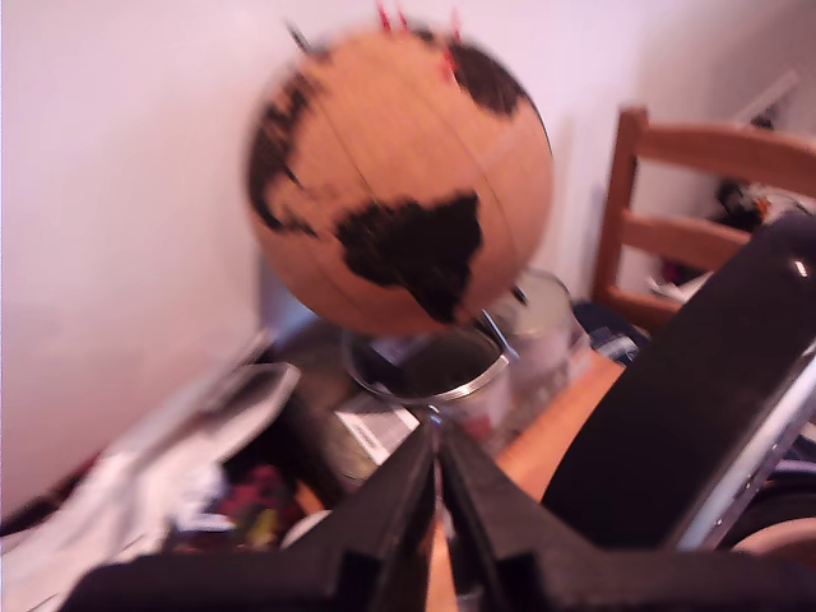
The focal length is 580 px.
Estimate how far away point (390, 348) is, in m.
0.575
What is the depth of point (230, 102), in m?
0.472
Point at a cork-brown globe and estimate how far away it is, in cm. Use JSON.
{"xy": [397, 177], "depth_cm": 34.8}
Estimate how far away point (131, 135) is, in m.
0.434
